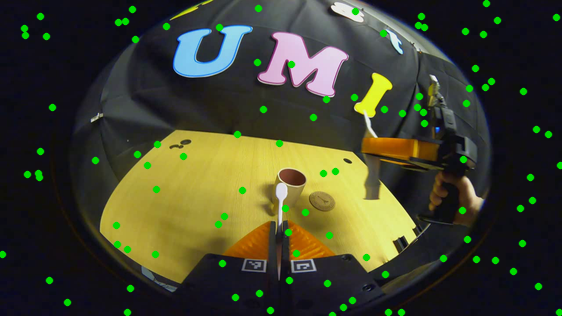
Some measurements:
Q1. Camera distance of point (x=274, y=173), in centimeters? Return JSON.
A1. {"value_cm": 49.2}

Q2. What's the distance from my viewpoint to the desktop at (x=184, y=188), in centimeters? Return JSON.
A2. {"value_cm": 33.2}

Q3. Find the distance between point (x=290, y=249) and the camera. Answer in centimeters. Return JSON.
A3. {"value_cm": 8.0}

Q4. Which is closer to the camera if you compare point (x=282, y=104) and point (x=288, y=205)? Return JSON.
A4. {"value": "point (x=288, y=205)"}

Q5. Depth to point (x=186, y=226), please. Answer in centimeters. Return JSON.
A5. {"value_cm": 24.0}

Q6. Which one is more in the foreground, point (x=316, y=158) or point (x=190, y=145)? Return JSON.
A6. {"value": "point (x=190, y=145)"}

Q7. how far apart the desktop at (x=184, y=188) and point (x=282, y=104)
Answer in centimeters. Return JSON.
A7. {"value_cm": 53.1}

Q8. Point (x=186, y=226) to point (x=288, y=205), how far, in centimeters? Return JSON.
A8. {"value_cm": 26.8}

